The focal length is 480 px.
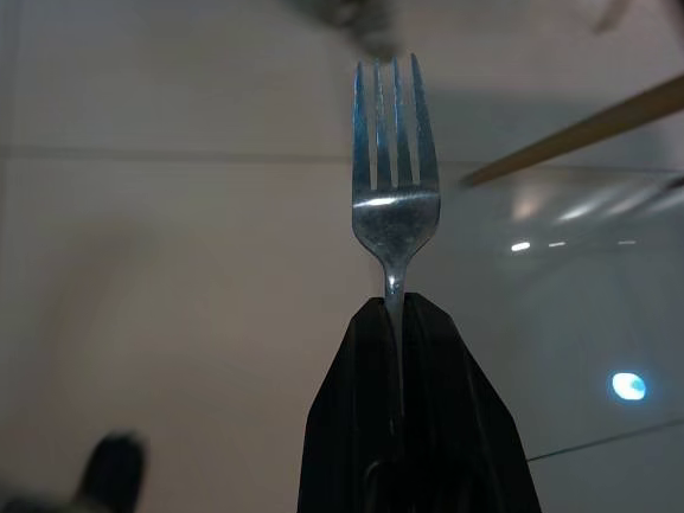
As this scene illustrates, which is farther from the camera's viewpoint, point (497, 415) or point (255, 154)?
point (255, 154)

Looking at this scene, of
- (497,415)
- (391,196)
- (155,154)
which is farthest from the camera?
(155,154)

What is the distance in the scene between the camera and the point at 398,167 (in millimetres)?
129

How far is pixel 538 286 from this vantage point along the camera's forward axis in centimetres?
94.7

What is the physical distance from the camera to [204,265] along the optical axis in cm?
83.2

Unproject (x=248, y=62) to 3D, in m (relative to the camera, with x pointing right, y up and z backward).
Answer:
(-0.175, 0.363, -0.889)

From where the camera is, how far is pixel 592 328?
3.141ft

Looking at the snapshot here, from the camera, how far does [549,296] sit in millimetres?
948

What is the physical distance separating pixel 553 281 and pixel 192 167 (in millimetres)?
727

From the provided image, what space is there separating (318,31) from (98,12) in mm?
403

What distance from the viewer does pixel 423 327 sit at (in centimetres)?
8.7

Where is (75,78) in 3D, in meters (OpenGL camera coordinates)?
(-0.474, 0.316, -0.844)

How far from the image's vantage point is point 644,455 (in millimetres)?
911

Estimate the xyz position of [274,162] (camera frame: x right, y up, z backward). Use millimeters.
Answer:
(-121, 168, -860)

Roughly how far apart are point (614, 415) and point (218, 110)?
934 mm

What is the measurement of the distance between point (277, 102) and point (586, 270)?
711 mm

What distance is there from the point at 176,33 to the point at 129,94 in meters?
0.14

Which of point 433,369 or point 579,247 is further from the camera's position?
point 579,247

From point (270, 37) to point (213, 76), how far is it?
5.52 inches

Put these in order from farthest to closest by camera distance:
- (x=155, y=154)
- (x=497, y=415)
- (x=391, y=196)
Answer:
(x=155, y=154)
(x=391, y=196)
(x=497, y=415)

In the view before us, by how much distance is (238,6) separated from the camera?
91.3 centimetres

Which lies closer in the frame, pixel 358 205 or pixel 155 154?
pixel 358 205

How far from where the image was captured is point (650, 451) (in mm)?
920
